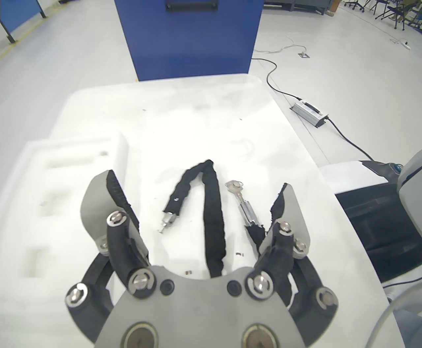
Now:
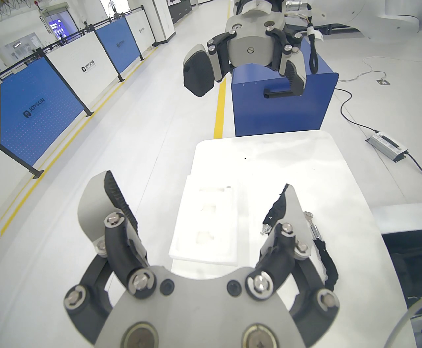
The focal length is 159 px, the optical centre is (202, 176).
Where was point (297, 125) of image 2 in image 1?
[220, 69]
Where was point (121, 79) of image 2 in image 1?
[13, 41]
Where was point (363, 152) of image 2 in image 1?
[288, 119]
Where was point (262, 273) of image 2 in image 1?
on the gripper
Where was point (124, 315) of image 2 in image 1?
on the gripper
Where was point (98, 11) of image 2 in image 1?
out of view
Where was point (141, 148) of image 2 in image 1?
[30, 125]
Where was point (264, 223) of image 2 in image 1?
[166, 211]
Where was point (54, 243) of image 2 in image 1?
out of view
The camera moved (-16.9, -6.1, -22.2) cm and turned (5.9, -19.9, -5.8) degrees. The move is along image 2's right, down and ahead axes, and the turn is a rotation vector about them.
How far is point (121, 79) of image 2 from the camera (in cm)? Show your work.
In image 1: (13, 41)
Lens distortion: too large to triangulate
Depth by eye ≈ 391.9 cm
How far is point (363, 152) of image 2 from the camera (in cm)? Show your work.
In image 1: (288, 119)
Lens distortion: too large to triangulate
Depth by eye ≈ 123.4 cm
